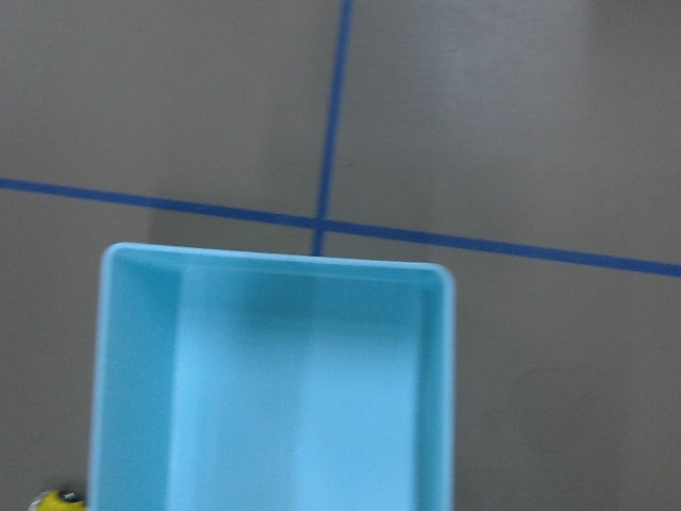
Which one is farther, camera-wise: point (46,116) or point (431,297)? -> point (46,116)
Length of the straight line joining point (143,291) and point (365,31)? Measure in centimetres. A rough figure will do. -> about 30 cm
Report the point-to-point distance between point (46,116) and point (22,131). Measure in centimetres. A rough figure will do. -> about 3 cm
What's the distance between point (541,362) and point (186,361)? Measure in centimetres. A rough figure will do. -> about 30 cm
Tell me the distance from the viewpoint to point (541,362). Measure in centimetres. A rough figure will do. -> about 40 cm
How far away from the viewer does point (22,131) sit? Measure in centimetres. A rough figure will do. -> about 47 cm
